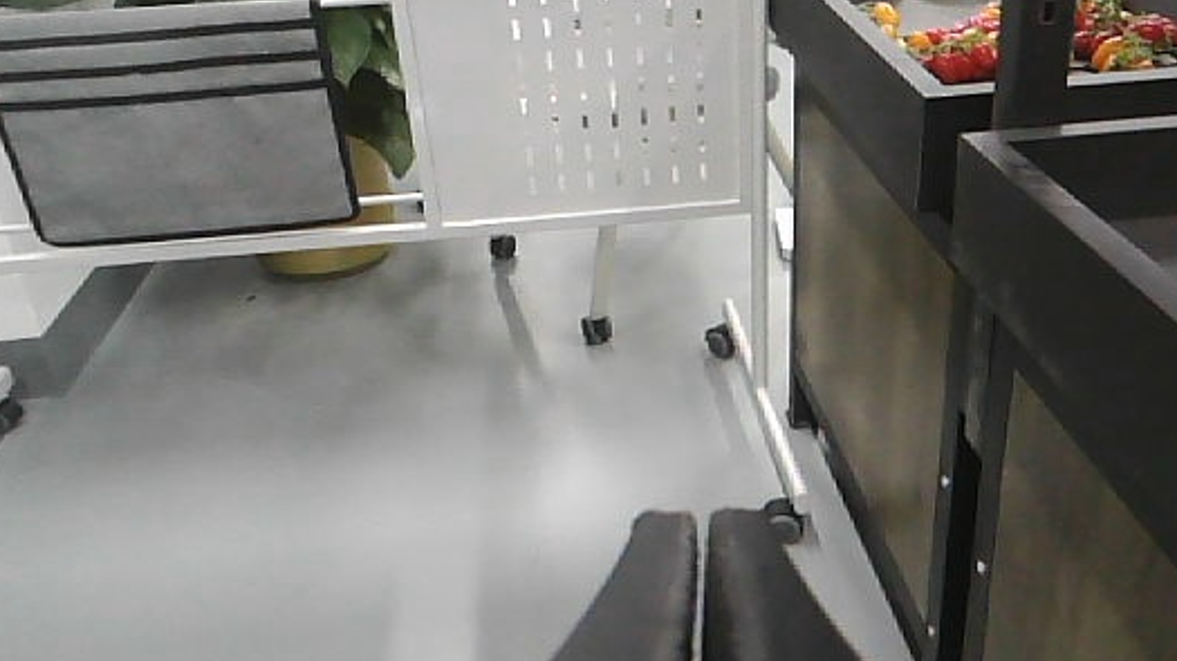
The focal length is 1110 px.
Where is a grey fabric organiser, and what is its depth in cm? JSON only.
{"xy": [153, 124], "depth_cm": 141.3}
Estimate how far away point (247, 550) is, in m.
1.585
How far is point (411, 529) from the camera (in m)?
1.611
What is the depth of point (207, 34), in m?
1.370
